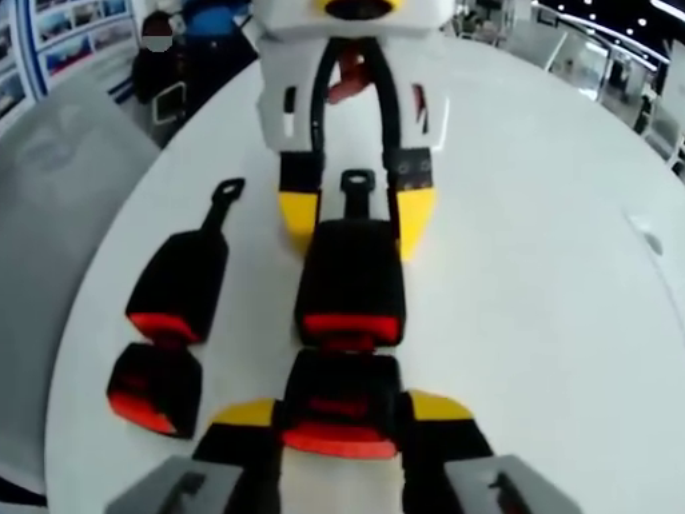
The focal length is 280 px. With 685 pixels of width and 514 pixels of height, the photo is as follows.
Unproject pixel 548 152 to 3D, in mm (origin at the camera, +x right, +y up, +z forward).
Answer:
(260, 135, 269)

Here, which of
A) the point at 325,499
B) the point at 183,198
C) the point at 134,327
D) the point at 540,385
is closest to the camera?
the point at 325,499

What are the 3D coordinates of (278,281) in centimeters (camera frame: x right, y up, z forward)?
(-3.9, -1.4, 16.7)

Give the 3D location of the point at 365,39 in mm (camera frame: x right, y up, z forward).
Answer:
(12, 104, 105)

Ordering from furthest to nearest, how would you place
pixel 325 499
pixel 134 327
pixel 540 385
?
pixel 134 327, pixel 540 385, pixel 325 499

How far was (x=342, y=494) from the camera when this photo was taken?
0.092 meters

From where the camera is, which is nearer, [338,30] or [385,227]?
[338,30]

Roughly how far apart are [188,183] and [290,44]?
201 millimetres

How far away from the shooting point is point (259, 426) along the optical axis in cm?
7.7

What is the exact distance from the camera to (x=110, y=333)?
0.483 ft

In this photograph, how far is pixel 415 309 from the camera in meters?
0.151

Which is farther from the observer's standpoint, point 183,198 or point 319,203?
point 183,198

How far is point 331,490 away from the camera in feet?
0.307

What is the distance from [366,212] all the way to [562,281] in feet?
0.494

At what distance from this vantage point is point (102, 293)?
0.171 meters

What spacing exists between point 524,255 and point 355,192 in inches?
5.16

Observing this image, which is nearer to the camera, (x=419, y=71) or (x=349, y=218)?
(x=419, y=71)

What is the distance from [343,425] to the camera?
95mm

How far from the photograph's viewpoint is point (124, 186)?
273 mm

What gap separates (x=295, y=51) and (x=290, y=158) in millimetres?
56

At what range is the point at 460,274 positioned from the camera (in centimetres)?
16.4

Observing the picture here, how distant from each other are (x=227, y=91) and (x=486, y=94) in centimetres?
50.5

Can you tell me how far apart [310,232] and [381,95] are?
0.085 metres
